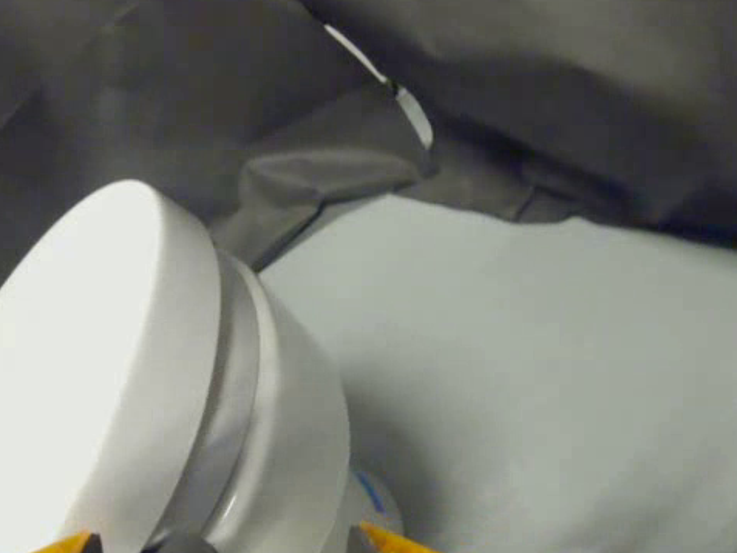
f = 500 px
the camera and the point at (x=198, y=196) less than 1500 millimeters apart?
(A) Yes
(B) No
(A) Yes
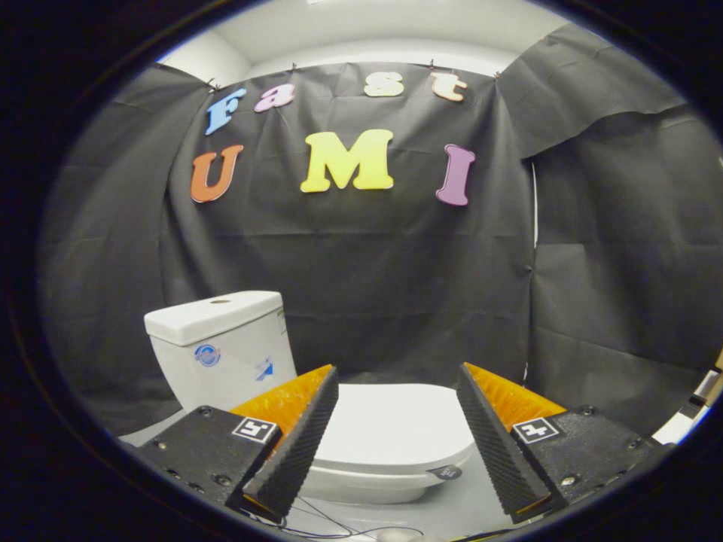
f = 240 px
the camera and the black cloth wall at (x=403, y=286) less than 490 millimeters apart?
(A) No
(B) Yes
(A) No
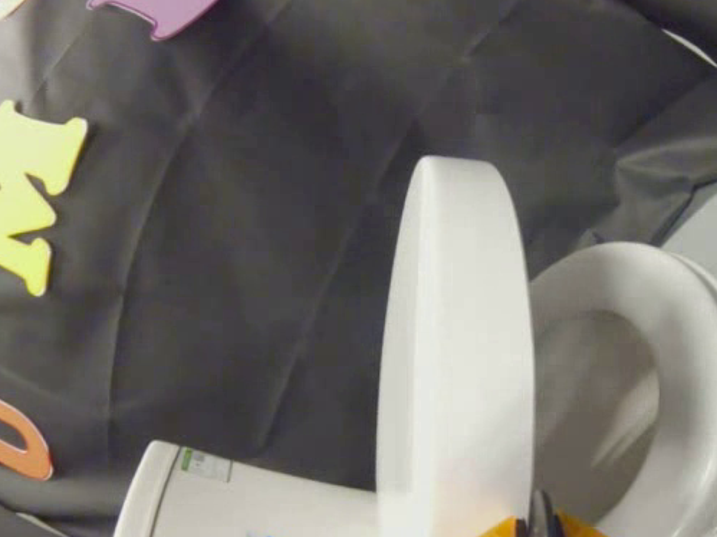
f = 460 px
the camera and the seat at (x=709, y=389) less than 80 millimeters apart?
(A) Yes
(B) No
(B) No
